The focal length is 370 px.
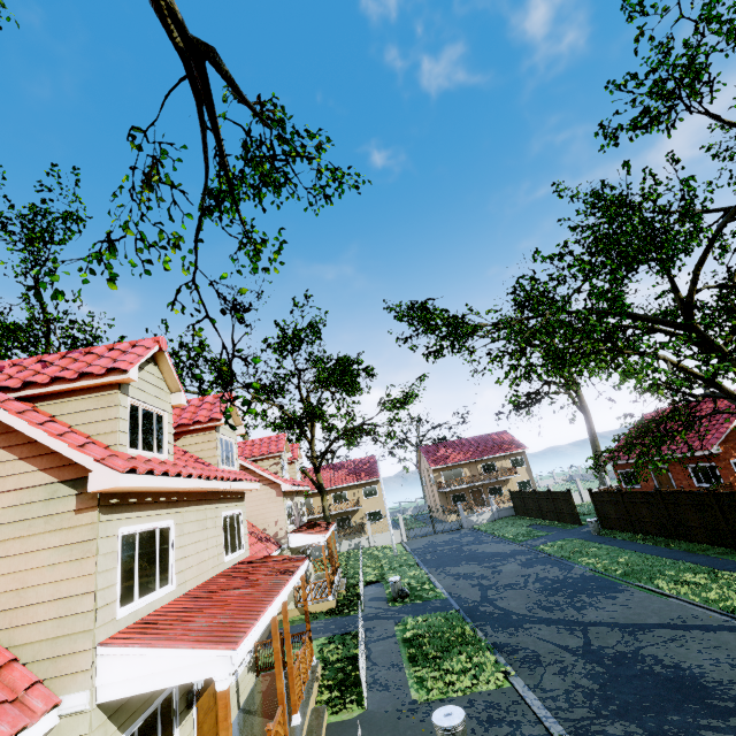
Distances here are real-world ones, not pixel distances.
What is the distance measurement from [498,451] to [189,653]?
49.1 m

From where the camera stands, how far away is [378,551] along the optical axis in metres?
34.1

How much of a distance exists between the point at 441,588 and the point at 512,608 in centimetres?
537

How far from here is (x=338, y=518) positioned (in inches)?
1844

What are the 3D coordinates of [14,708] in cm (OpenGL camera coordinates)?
(-447, -431, -466)

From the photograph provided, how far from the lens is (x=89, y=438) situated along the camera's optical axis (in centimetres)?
674

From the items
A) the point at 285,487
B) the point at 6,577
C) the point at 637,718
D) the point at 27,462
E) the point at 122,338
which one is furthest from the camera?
the point at 122,338

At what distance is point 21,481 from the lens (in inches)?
240

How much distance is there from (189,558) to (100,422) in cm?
399

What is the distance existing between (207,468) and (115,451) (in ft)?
12.3

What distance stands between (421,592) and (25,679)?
17090mm

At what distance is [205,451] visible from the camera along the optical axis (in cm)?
1162

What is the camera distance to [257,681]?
11.4m

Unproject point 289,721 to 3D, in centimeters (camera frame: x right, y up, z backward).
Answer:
(-192, -862, -897)

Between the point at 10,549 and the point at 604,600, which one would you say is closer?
the point at 10,549

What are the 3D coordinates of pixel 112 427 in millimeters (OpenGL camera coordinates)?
(-4769, -1104, -6859)

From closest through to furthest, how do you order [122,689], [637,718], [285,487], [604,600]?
[122,689], [637,718], [604,600], [285,487]

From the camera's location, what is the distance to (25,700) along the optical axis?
488 cm

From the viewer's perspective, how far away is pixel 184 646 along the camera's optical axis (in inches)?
215

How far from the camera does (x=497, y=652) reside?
1161cm

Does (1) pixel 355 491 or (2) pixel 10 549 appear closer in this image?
(2) pixel 10 549

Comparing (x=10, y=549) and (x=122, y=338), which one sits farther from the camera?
(x=122, y=338)

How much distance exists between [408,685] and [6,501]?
424 inches
